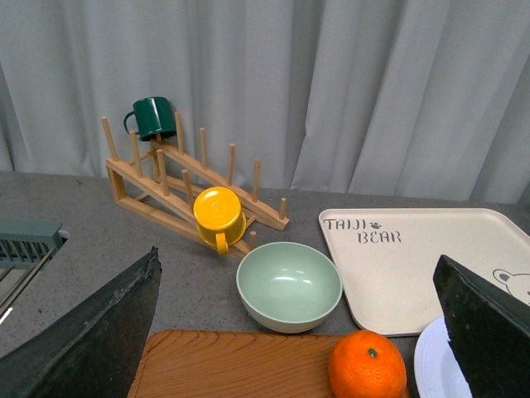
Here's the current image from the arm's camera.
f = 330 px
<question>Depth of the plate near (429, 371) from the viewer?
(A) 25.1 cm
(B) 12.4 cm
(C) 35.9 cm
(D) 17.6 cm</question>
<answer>C</answer>
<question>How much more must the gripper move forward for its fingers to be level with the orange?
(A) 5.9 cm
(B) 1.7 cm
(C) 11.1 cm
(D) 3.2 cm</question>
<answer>C</answer>
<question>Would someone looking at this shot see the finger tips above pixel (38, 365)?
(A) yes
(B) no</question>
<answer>A</answer>
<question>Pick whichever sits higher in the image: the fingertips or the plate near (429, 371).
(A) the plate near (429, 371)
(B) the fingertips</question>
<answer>B</answer>
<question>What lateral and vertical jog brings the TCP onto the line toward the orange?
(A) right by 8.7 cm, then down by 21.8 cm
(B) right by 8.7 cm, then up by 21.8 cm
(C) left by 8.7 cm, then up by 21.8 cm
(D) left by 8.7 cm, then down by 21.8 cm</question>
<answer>A</answer>
